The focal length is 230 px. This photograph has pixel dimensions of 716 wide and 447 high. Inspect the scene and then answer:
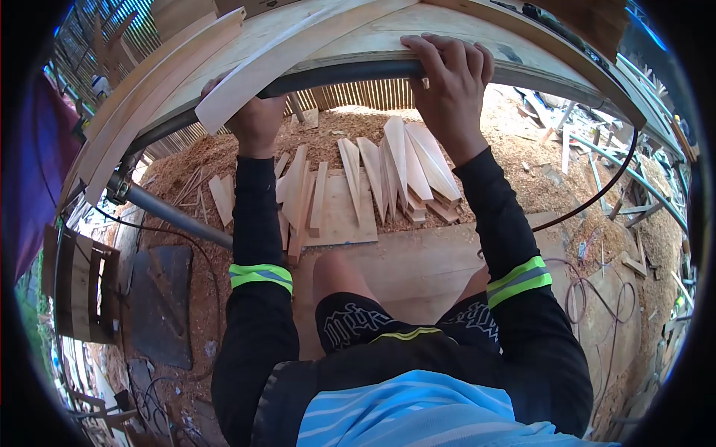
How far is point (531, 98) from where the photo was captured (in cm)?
152.3

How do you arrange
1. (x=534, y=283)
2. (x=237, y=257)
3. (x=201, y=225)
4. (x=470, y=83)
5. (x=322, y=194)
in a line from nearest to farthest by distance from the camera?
(x=470, y=83)
(x=534, y=283)
(x=237, y=257)
(x=201, y=225)
(x=322, y=194)

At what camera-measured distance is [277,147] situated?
4.495ft

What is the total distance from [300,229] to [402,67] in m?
0.870

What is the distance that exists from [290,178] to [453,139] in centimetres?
96.9

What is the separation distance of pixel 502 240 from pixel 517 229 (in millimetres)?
29

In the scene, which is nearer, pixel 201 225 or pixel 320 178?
pixel 201 225

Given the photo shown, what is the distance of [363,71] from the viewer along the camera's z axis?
250 mm

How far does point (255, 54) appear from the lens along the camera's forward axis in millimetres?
168

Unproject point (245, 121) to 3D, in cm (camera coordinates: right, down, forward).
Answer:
(-14.3, -12.2, 25.8)

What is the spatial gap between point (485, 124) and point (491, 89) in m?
0.708

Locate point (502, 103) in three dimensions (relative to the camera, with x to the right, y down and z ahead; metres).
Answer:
(1.337, -1.006, 1.583)

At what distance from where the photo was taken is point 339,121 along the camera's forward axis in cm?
139.5

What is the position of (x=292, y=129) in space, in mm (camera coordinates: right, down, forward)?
(-417, -570, 1422)

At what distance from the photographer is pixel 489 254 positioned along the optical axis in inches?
12.17

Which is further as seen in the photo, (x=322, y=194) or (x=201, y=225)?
(x=322, y=194)

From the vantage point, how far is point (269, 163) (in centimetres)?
32.8

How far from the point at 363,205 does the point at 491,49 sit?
915mm

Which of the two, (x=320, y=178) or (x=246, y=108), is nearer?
(x=246, y=108)

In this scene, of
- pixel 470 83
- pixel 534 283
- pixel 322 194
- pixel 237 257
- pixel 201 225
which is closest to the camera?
pixel 470 83

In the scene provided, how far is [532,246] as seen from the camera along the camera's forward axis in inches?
10.38

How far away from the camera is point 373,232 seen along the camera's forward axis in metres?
1.019

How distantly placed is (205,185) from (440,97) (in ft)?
4.835
